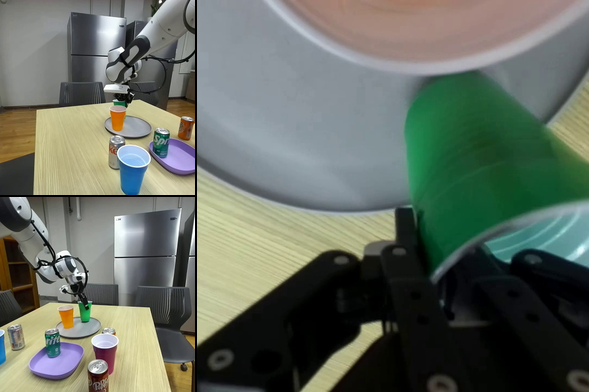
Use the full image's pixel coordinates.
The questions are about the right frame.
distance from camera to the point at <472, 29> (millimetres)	102
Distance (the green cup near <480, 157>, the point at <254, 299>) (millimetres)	292
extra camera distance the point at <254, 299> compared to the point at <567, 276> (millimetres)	245
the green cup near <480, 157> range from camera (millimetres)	146
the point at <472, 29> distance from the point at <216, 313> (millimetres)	377
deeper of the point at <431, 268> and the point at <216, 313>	point at <216, 313>
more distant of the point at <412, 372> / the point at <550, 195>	point at <550, 195>
